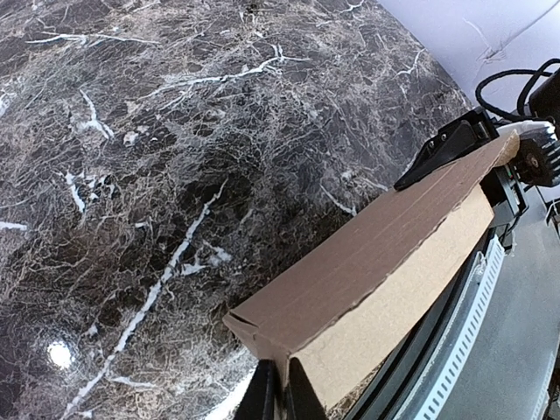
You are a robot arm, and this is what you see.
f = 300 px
**what is distance of the box at (384, 262) to the camera**
Around 136 mm

**What's the camera's distance to the point at (429, 287)?**
Around 147 mm

**What's the distance to the point at (171, 144) from the camera position?**
Around 260 mm

**Which is farther from the spot the photo was taken from, the point at (249, 403) or the point at (477, 287)?**
The point at (477, 287)

